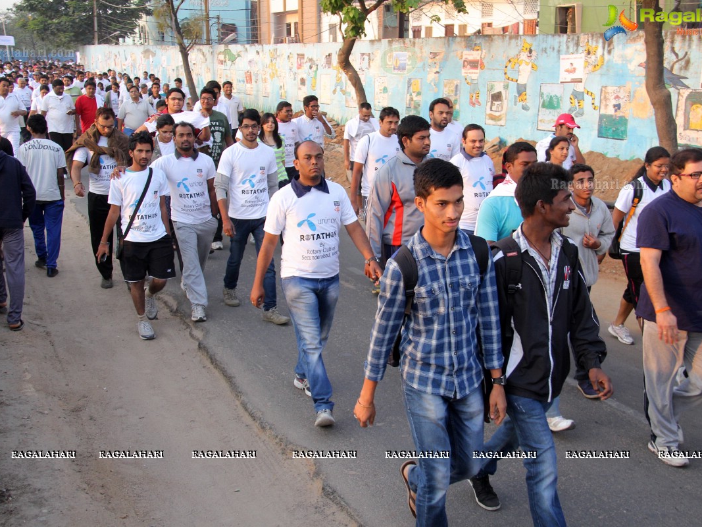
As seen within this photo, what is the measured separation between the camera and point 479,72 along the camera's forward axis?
16692 mm

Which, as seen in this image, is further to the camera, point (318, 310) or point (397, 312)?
point (318, 310)

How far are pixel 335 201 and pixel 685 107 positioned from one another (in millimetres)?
9141

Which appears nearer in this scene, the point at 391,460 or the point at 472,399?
the point at 472,399

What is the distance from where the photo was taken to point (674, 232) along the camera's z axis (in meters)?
4.23

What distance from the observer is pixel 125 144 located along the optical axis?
7.83 m

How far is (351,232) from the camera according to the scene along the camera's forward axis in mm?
5216

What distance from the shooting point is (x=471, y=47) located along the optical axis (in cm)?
1687

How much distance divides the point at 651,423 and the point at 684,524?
2.69ft

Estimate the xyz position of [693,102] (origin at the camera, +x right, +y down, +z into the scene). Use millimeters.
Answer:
(5766, -2706, 11785)

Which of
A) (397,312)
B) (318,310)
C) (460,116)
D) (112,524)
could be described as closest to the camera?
(397,312)

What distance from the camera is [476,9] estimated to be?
28.1 m

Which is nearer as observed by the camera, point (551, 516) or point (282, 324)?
point (551, 516)

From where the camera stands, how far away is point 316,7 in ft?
112

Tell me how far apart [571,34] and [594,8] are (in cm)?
945

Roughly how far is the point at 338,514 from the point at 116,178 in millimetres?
4201

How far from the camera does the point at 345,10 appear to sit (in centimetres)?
1593

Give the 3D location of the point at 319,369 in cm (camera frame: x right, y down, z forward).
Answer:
(-22, 73, 490)

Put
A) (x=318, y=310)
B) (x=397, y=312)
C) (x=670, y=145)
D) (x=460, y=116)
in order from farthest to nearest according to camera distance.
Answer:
(x=460, y=116) → (x=670, y=145) → (x=318, y=310) → (x=397, y=312)

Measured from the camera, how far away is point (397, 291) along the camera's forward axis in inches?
126

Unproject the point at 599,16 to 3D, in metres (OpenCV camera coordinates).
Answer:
(7.94, -7.91, 22.49)

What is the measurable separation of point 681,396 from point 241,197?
450 cm

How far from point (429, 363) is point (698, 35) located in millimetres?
11049
